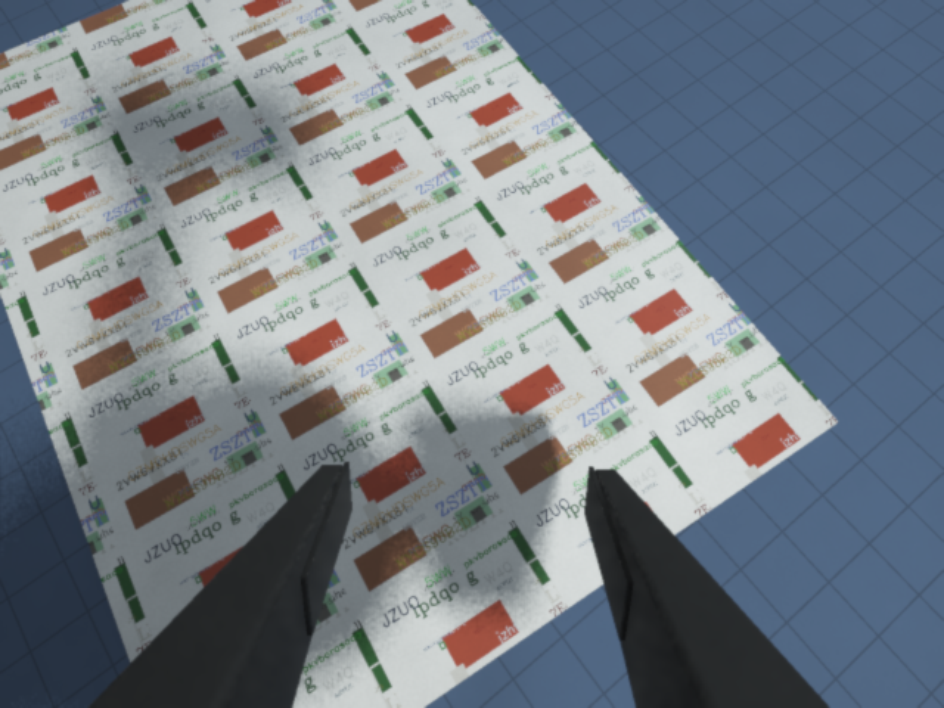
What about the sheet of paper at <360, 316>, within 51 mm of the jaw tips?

No

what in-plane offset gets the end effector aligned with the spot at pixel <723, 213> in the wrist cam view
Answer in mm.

For the TCP to aim directly at the spot at pixel <723, 213>, the required in-plane correction is 90 mm right and 56 mm up.

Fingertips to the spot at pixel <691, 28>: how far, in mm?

Distance from the fingertips to the spot at pixel <691, 28>: 212 mm.

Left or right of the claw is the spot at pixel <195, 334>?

With respect to the fingers, the spot at pixel <195, 334> is located on the left.

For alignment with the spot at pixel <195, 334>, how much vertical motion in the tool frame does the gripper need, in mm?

To line the gripper up with the spot at pixel <195, 334> in its own frame, it must move 20 mm up.

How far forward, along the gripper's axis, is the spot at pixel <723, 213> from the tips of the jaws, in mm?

In the gripper's forward direction, the gap from the tips to the spot at pixel <723, 213> measures 87 mm.

